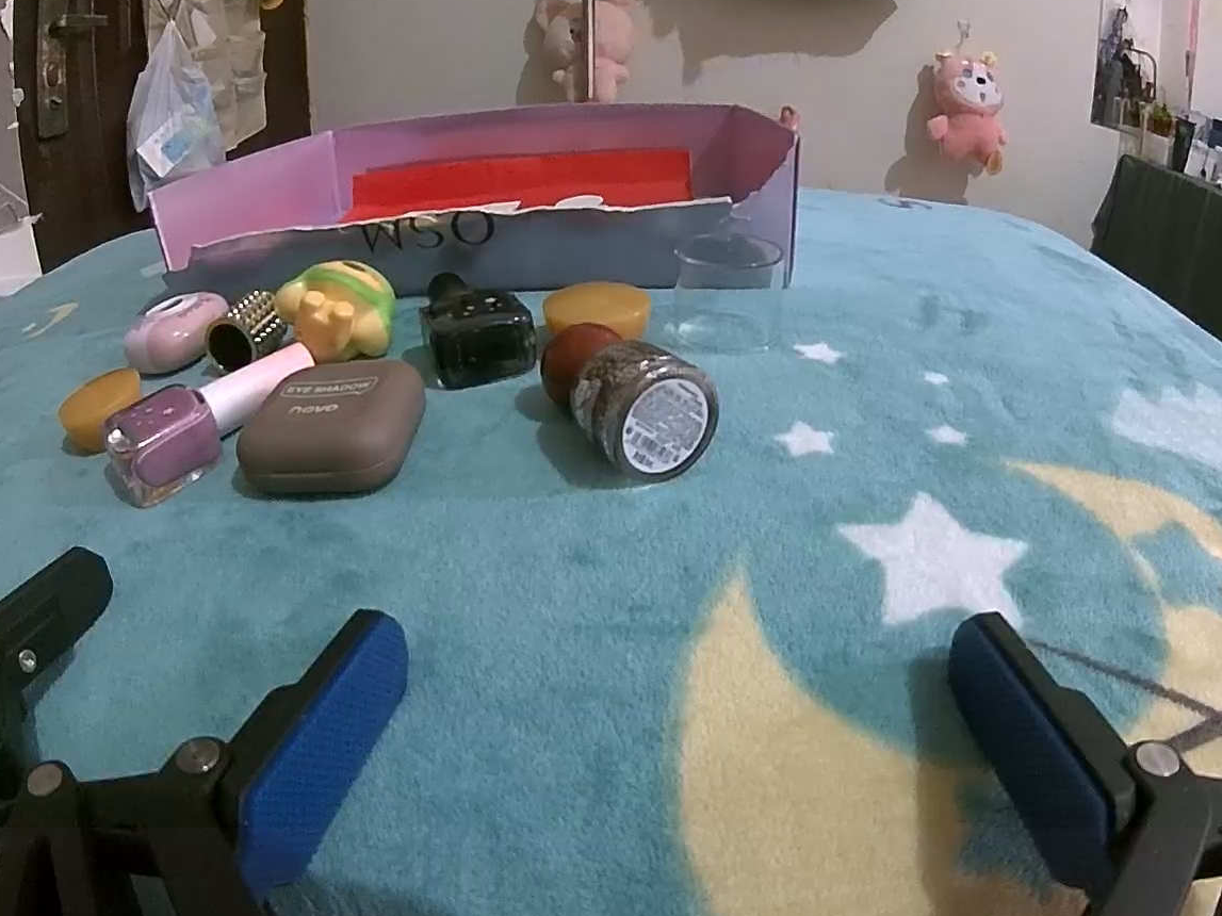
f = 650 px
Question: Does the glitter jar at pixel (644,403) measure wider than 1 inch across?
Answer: yes

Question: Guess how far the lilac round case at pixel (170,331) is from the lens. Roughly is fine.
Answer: 8 inches

